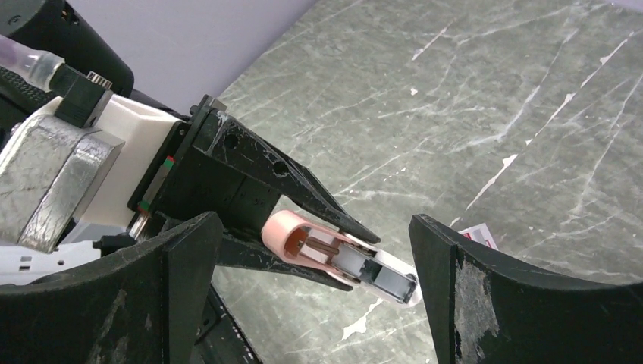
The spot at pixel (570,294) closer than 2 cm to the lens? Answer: no
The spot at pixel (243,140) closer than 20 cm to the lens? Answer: yes
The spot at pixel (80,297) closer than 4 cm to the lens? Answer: no
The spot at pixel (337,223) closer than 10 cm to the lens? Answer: no
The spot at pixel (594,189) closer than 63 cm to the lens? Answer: yes
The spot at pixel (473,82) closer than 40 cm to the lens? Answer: no
